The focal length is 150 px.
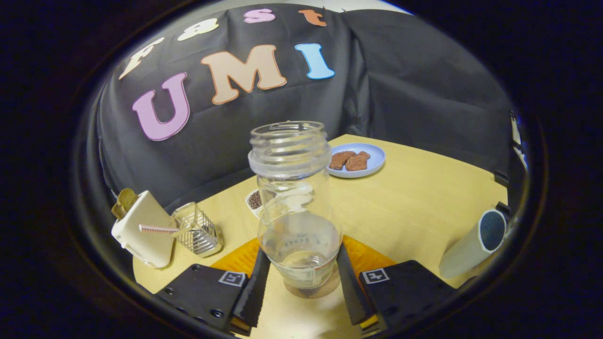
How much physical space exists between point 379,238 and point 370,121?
3.392ft

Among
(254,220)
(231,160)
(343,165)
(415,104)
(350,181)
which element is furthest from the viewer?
(415,104)

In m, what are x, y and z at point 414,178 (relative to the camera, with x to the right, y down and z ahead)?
(0.325, 0.010, 0.381)

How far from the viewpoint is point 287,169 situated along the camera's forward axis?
0.074 meters

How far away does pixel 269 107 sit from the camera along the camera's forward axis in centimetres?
58.3

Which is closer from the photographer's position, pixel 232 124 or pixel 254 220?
pixel 254 220

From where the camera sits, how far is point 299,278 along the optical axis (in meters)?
0.109

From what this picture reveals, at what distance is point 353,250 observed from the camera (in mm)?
106

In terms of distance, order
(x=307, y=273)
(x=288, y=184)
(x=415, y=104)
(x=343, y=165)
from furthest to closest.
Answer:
(x=415, y=104) > (x=343, y=165) > (x=307, y=273) > (x=288, y=184)

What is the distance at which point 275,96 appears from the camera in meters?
0.575

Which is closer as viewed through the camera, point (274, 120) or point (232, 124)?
point (232, 124)

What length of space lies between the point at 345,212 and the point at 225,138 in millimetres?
524

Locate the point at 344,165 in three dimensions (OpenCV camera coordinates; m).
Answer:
(0.123, -0.037, 0.489)

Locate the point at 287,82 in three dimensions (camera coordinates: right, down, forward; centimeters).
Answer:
(-8.6, -48.3, 57.9)

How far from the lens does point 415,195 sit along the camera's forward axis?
1.055ft

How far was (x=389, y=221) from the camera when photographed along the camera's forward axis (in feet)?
0.886

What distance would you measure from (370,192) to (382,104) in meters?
0.944

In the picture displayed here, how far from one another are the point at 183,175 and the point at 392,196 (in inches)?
28.65

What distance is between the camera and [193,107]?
16.34 inches

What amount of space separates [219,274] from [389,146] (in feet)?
2.299

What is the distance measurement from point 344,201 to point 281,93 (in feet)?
1.885

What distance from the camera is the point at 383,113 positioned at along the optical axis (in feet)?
3.119

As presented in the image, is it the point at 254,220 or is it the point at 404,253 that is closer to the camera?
the point at 404,253
